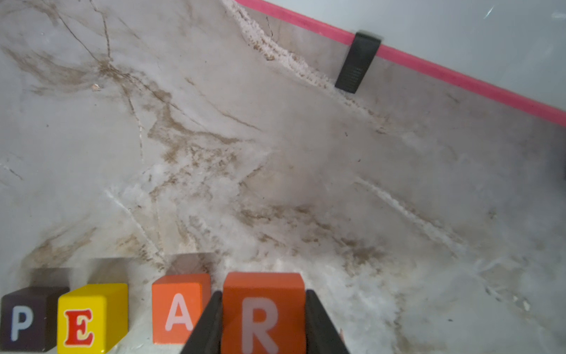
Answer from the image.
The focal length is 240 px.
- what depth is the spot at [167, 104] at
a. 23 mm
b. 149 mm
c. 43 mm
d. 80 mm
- b. 149 mm
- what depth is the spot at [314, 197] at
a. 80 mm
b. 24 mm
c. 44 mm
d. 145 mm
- d. 145 mm
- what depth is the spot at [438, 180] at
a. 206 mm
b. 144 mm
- b. 144 mm
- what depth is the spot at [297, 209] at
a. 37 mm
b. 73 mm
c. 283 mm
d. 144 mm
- d. 144 mm
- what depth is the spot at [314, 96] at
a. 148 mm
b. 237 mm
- a. 148 mm
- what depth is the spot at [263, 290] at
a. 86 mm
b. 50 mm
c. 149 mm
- a. 86 mm
